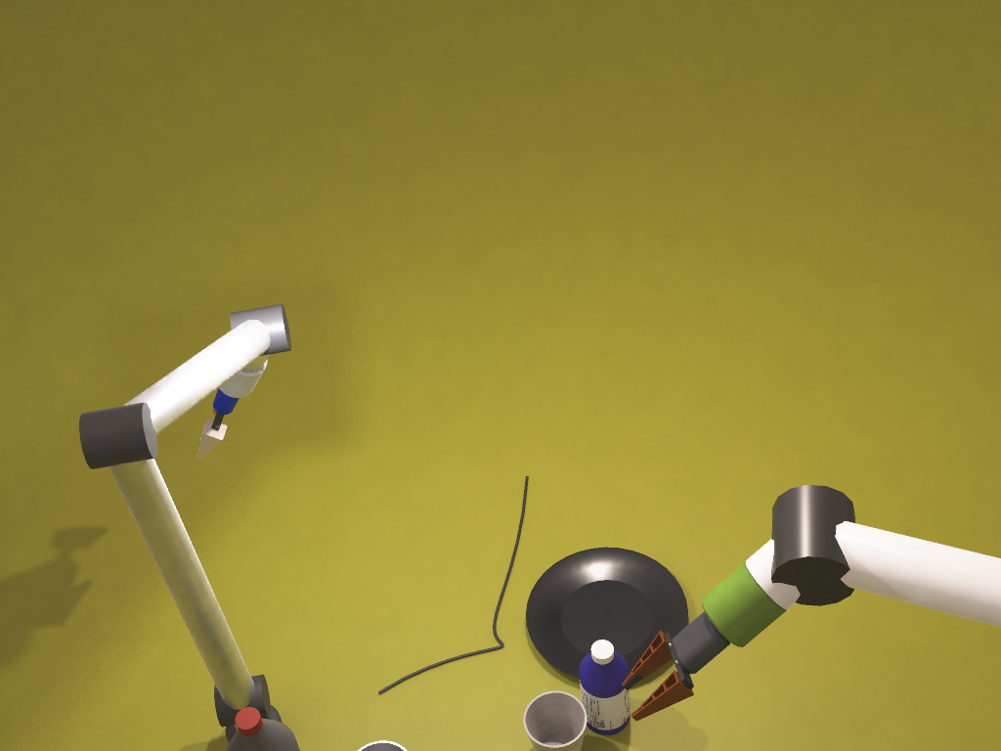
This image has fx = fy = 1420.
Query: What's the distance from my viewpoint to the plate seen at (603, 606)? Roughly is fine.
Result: The depth is 2.1 metres.
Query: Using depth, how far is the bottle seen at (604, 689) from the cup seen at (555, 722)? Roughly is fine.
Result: Straight line: 0.1 metres.
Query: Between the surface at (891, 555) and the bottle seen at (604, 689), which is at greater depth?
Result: The more distant is the bottle seen at (604, 689).
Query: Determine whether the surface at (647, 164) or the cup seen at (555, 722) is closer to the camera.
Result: The cup seen at (555, 722) is nearer.
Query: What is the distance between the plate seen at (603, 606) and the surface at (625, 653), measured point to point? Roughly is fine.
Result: Somewhere around 0.1 metres.
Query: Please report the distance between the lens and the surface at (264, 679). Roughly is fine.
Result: The camera is 2.0 metres from the surface at (264, 679).
